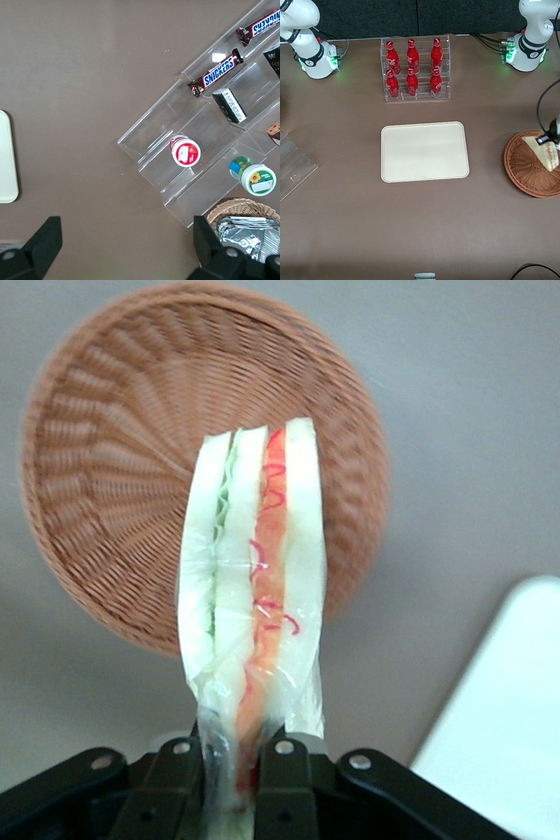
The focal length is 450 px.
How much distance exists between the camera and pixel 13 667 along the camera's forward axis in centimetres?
47.4

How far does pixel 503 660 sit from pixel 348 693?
0.151 metres

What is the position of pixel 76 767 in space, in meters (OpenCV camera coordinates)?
(-0.048, 0.049, 0.106)

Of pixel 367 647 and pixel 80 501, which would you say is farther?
pixel 367 647

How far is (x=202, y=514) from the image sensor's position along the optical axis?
158 millimetres

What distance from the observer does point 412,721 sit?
1.490 feet

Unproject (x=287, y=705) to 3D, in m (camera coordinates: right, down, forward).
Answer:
(0.002, 0.041, 0.127)

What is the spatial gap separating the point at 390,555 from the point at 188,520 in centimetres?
28.4

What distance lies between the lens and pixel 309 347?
1.035ft

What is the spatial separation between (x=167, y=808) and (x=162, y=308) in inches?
13.39

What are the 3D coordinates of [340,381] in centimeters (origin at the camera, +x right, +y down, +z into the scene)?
(4.2, -12.6, 31.9)

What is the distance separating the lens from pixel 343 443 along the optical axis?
0.360 m

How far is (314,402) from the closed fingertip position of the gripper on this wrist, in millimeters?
276

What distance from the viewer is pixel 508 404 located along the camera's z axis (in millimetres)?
368

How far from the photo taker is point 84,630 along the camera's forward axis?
0.455m

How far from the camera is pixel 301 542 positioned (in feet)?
0.489

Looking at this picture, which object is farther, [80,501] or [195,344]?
[80,501]

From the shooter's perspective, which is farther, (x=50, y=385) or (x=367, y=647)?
(x=367, y=647)

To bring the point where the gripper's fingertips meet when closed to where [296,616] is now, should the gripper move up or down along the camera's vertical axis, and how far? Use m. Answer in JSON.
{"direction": "up", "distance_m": 0.037}

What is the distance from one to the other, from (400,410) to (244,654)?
307 millimetres

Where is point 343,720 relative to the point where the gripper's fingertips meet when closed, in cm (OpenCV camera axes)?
(7.7, 11.0, 29.7)

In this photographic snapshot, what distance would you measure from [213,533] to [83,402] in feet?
0.927

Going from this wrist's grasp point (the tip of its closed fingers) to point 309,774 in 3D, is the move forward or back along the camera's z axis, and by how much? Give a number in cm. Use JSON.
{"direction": "back", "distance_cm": 5.6}

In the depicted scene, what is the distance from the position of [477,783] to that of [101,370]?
529mm

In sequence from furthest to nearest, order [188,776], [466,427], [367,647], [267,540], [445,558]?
[367,647]
[445,558]
[466,427]
[267,540]
[188,776]

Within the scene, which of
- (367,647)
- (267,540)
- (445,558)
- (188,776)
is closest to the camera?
(188,776)

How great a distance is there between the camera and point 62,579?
38.5 centimetres
